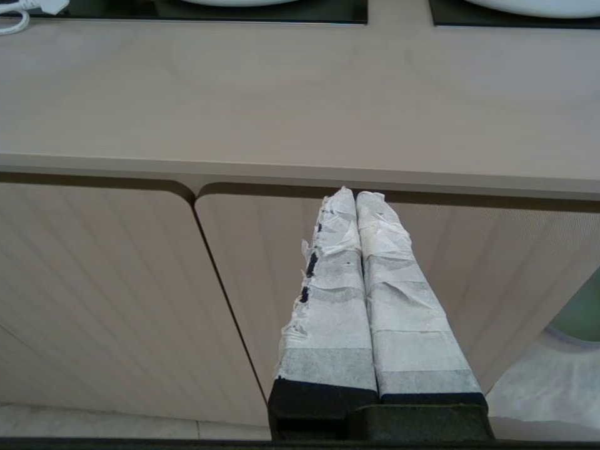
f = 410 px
Depth comparison of point <595, 62> and point <131, 37>: the farther is point <131, 37>.
Point <152, 411> is farther from the camera than point <30, 204> by 22.7 inches.
Point <127, 279> appears at a camera distance of 19.6 inches.
The camera is separated from point <424, 118> by 14.8 inches.
From where the picture was taken, point <461, 323> is about 19.4 inches away.
